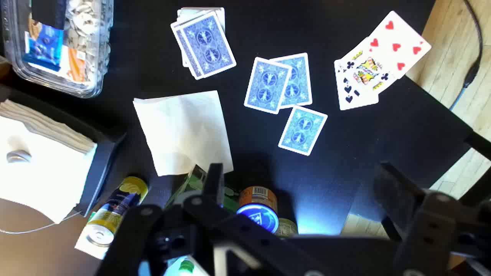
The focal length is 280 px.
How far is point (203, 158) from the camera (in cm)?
55.6
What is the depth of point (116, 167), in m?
0.588
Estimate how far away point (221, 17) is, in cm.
43.7
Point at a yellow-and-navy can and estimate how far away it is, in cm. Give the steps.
Pixel: (127, 197)
Endpoints: (92, 242), (139, 178)
Size in pixels = sqrt((139 - 92)**2 + (242 - 178)**2) = 79 px
True size ~ 14.5 cm
Depth = focal length * true size / size in pixels = 280 * 14.5 / 79 = 51.4 cm
